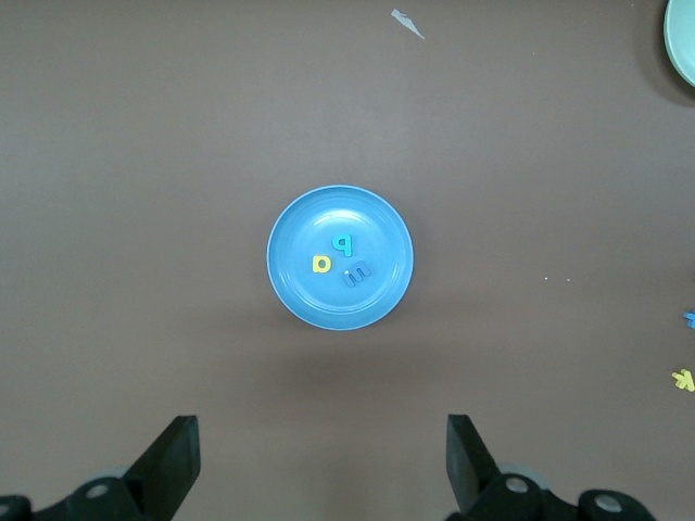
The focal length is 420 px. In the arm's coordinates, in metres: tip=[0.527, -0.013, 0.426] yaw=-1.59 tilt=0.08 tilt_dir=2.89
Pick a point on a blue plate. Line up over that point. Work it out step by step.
Blue plate: pixel (339, 244)
Going straight down, the gripper lands at: (348, 260)
Offset right in the image ≈ -0.012 m
Offset up in the image ≈ 0.022 m
Image right, in the arm's axes = (cos(yaw), sin(yaw)) = (cos(-1.59), sin(-1.59)) = (-0.019, -1.000)
Image up, in the arm's axes = (-sin(yaw), cos(yaw)) = (1.000, -0.019)
Move = offset right · image right + offset up · image up = -0.012 · (-0.019, -1.000) + 0.022 · (1.000, -0.019) = (0.022, 0.012) m
Goal = tip + move = (0.527, -0.013) + (0.022, 0.012) = (0.549, -0.001) m
Length of the move = √(0.022² + 0.012²) = 0.025 m
Lined up before moving (within 0.02 m)? 0.025 ≥ 0.02, so no
